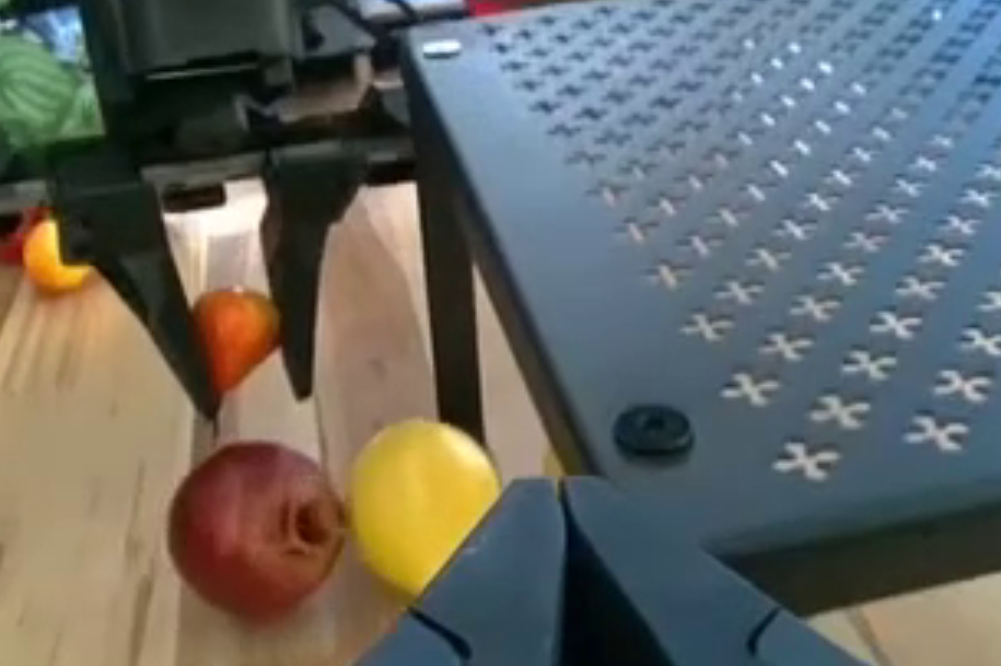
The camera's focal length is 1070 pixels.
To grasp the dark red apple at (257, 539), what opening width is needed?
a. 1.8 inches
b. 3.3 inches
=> a.
